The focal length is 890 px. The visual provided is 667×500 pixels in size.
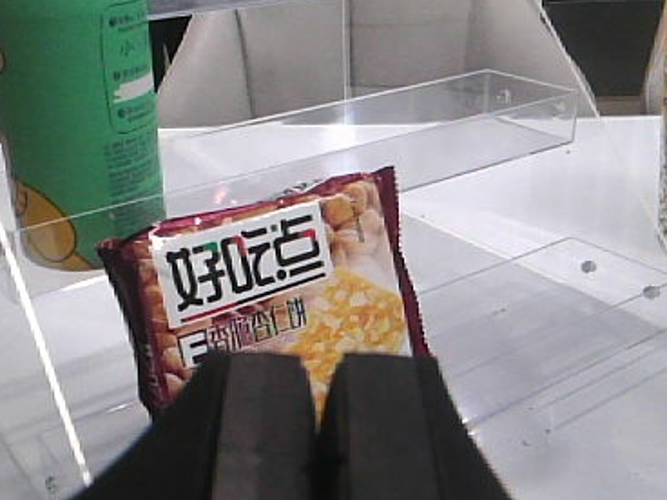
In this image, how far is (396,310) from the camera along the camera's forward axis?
1.349 feet

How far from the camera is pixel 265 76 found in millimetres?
1036

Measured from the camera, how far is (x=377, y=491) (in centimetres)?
8.5

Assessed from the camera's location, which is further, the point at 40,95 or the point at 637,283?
the point at 637,283

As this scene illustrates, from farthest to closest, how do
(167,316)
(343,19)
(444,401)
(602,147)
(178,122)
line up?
(343,19), (178,122), (602,147), (167,316), (444,401)

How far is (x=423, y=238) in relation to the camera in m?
0.658

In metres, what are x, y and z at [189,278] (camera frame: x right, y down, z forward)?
(-0.057, 0.011, 0.352)

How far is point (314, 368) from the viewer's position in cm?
38.8

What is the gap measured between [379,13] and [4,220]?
783mm

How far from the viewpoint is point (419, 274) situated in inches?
23.77

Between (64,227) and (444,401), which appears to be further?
(64,227)

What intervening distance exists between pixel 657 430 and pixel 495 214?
285mm

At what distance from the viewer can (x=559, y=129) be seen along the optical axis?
1.755 feet

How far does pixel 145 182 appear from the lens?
38.2cm

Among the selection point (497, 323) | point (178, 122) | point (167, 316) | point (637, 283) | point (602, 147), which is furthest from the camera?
point (178, 122)

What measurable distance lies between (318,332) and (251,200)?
0.067 meters

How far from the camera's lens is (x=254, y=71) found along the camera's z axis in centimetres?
103.2

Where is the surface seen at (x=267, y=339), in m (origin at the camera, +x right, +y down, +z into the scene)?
(-0.028, 0.037, 0.372)

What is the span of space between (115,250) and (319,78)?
0.739 metres

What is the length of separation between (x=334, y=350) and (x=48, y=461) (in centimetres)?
15.1

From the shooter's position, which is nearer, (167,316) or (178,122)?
(167,316)

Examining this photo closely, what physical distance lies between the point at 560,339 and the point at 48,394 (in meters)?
0.288

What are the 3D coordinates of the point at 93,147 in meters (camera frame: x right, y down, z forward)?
(-0.098, -0.042, 0.360)
